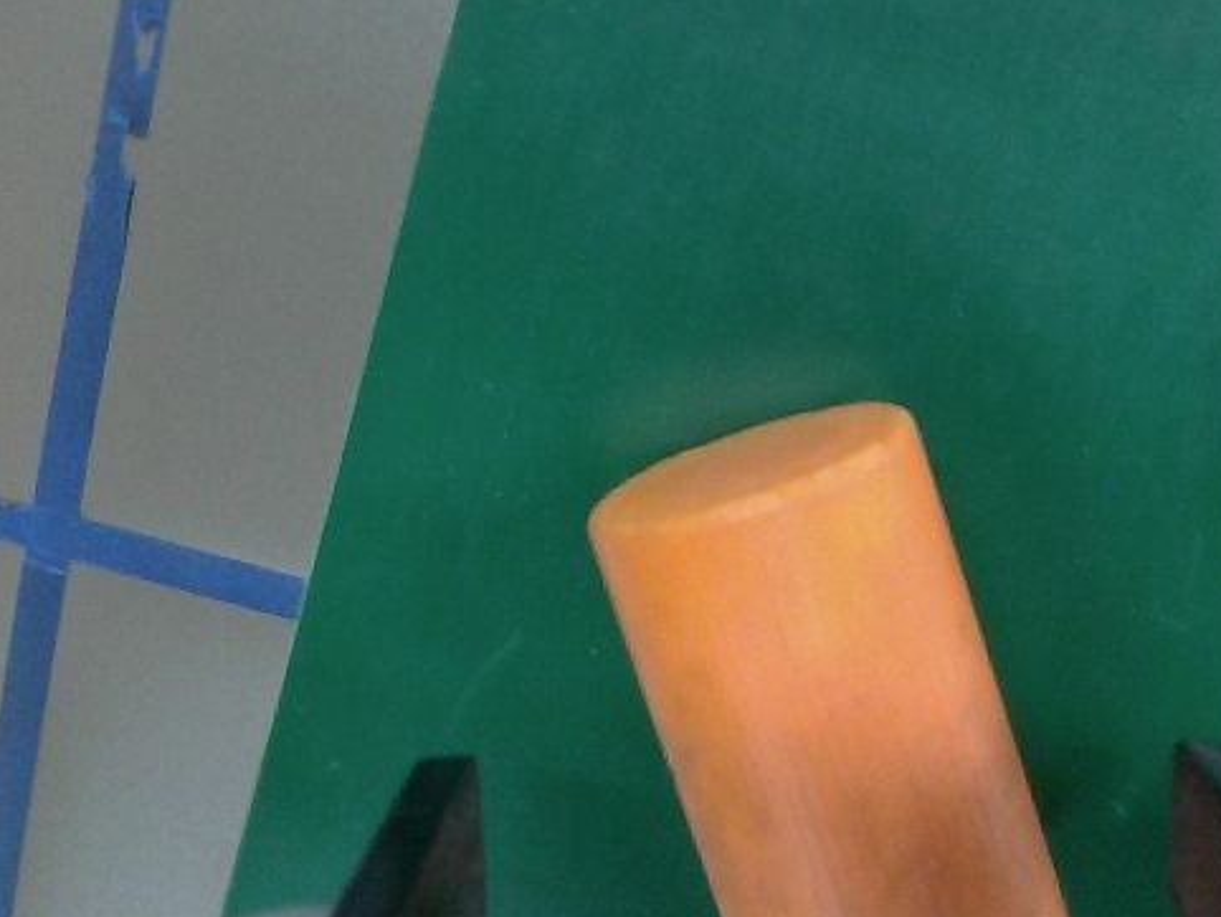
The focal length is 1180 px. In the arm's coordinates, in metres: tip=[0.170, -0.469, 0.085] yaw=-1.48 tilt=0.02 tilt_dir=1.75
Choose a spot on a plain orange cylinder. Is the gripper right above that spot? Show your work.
Plain orange cylinder: at (816, 687)
Going straight down, the gripper lands at: (818, 781)
Offset right in the image ≈ 0.000 m
Offset up in the image ≈ 0.018 m
Image right, in the arm's axes = (cos(yaw), sin(yaw)) = (cos(-1.48), sin(-1.48)) = (0.091, -0.996)
Image up, in the arm's axes = (-sin(yaw), cos(yaw)) = (0.996, 0.091)
Move = offset right × image right + offset up × image up = 0.000 × (0.091, -0.996) + 0.018 × (0.996, 0.091) = (0.018, 0.002) m
Target = tip + move = (0.170, -0.469) + (0.018, 0.002) = (0.188, -0.467) m
Distance to move = √(0.018² + 0.002²) = 0.018 m
Lined up (within 0.02 m)? 0.018 < 0.02, so yes
